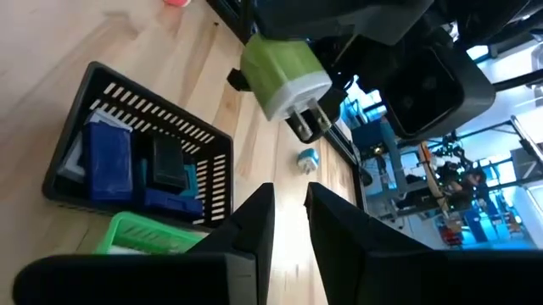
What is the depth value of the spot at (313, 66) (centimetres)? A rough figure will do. 12 cm from the camera.
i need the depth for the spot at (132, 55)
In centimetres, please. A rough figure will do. Approximately 31 cm.
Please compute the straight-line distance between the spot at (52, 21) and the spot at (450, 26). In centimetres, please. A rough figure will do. About 33 cm, straight-line.
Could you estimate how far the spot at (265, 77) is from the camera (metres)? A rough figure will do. The spot at (265, 77) sits about 0.12 m away.
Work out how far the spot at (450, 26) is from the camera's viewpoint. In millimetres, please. 177 mm from the camera.
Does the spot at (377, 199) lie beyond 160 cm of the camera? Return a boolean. True
